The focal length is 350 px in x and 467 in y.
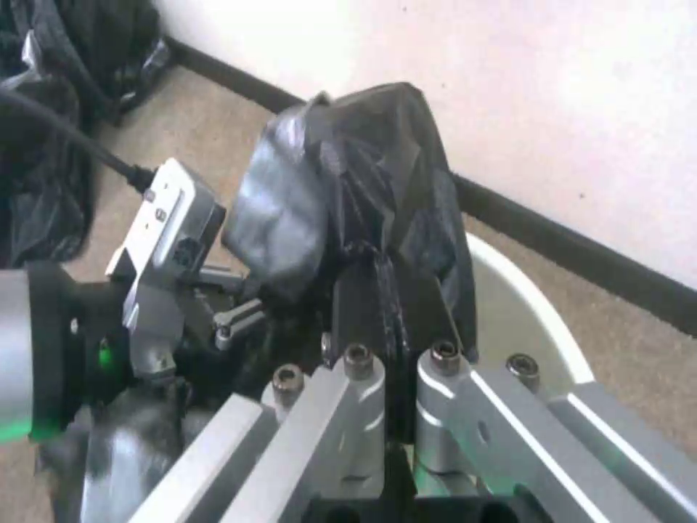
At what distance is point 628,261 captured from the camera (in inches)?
18.64

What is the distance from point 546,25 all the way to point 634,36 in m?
0.076

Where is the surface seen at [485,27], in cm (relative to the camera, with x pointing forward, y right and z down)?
(40.0, 15.5, -20.1)

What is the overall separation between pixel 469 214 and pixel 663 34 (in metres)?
0.313

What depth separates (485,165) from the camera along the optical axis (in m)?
0.531

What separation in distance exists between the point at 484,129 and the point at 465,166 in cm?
7.3

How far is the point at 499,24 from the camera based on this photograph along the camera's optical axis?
38.9 cm

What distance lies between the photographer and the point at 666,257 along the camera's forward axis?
44.1 centimetres

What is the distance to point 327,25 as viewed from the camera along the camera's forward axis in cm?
54.3

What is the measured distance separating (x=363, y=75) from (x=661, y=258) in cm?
45.2

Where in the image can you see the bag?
[348,182]

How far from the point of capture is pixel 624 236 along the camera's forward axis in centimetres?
45.8

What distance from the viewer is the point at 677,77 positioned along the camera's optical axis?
32.2 cm

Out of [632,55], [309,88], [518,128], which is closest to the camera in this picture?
[632,55]

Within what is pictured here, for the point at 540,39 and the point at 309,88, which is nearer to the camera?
the point at 540,39

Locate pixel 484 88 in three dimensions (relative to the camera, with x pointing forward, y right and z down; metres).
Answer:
(0.450, 0.173, -0.166)

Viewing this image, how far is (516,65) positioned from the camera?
1.327ft
